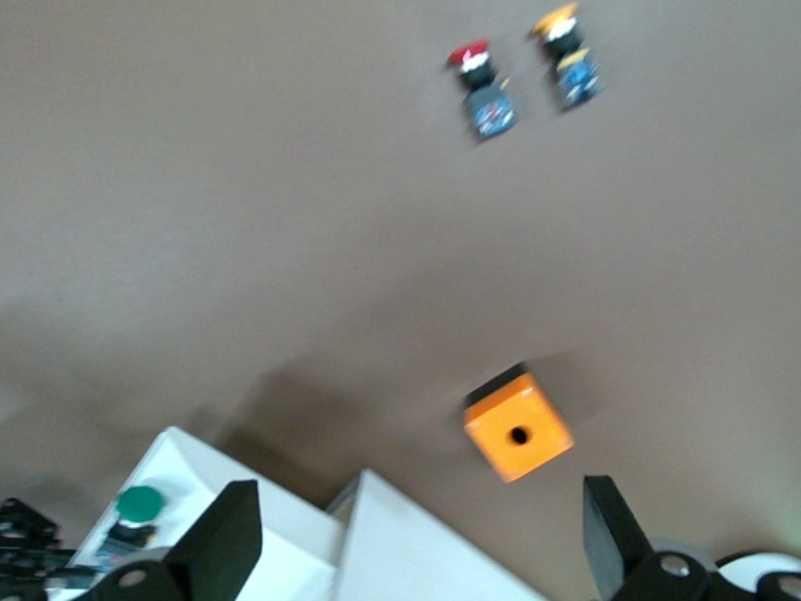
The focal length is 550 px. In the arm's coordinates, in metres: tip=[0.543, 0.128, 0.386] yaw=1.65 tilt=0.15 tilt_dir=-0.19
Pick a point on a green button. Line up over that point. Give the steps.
Green button: at (139, 505)
Where the gripper would land: (458, 246)
Offset right in the picture ~ -0.270 m
Offset up in the picture ~ -0.194 m
Picture right, in the arm's axes = (cos(yaw), sin(yaw)) = (cos(1.65), sin(1.65)) = (-0.079, 0.997)
Picture up, in the arm's axes = (-sin(yaw), cos(yaw)) = (-0.997, -0.079)
Move = offset right * picture right + offset up * picture up = -0.270 * (-0.079, 0.997) + (-0.194) * (-0.997, -0.079) = (0.215, -0.254) m
New position = tip + move = (0.543, 0.128) + (0.215, -0.254) = (0.758, -0.126) m
Length of the move = sqrt(0.215**2 + (-0.254)**2) = 0.333 m
Lined up already (within 0.02 m)? 0.333 >= 0.02, so no
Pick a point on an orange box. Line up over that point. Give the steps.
Orange box: at (513, 421)
Where the gripper would land: (458, 246)
Offset right in the picture ~ 0.052 m
Offset up in the picture ~ -0.160 m
Picture right, in the arm's axes = (cos(yaw), sin(yaw)) = (cos(1.65), sin(1.65)) = (-0.079, 0.997)
Picture up, in the arm's axes = (-sin(yaw), cos(yaw)) = (-0.997, -0.079)
Move = offset right * picture right + offset up * picture up = 0.052 * (-0.079, 0.997) + (-0.160) * (-0.997, -0.079) = (0.155, 0.064) m
New position = tip + move = (0.543, 0.128) + (0.155, 0.064) = (0.698, 0.192) m
Length of the move = sqrt(0.155**2 + 0.064**2) = 0.168 m
Lined up already (within 0.02 m)? 0.168 >= 0.02, so no
